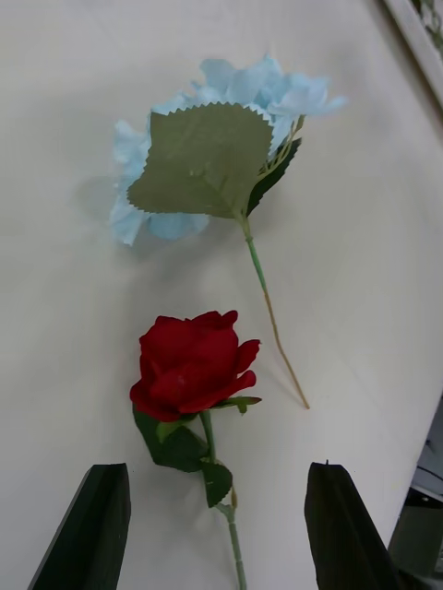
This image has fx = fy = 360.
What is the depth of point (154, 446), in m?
0.243
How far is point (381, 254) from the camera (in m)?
0.455
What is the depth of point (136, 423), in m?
0.249
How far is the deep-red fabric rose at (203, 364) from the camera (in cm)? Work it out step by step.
Physical size ≈ 7.5 cm
Edges: (140, 371), (252, 360)
Apparent size = √((252 − 140)² + (371 − 360)²) = 113 px
Depth = focal length × physical size / apparent size = 360 × 7.5 / 113 = 23.9 cm
